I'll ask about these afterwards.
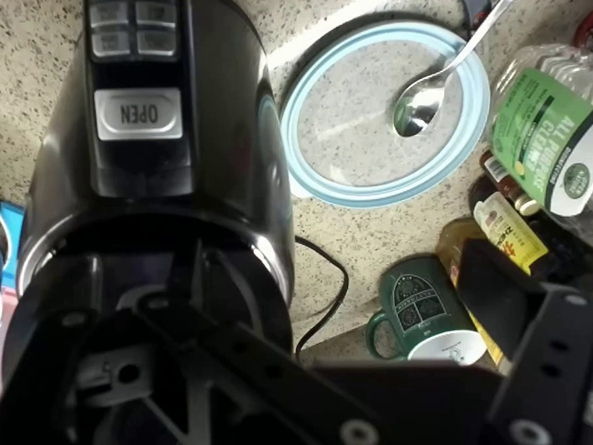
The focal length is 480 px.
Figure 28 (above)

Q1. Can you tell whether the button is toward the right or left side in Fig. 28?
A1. Left.

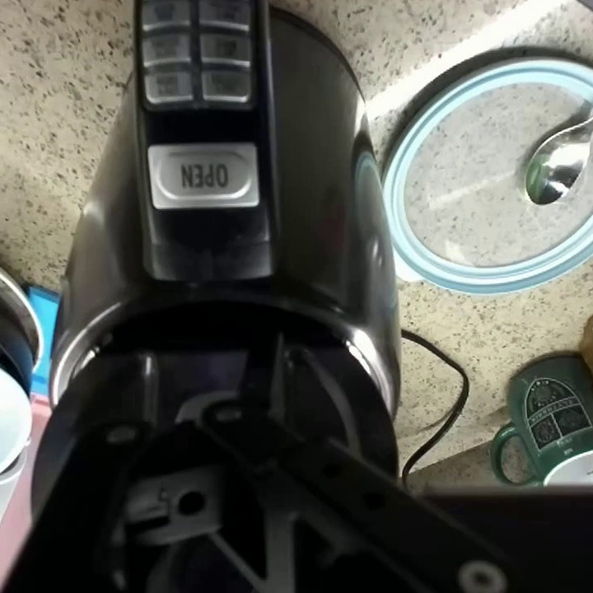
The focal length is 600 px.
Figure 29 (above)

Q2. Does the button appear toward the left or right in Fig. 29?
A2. Left.

